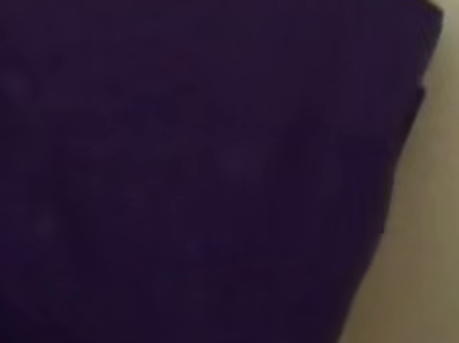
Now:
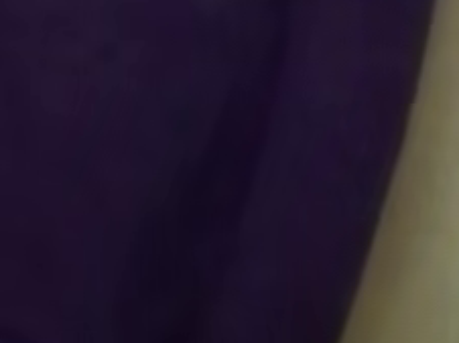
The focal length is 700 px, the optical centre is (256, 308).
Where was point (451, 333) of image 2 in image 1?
out of view
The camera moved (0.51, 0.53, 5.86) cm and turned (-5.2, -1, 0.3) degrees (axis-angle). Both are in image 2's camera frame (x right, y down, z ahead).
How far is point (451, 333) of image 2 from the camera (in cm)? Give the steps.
Same point in image 1: out of view, so can't triangulate
Depth by eye ≈ 13.3 cm
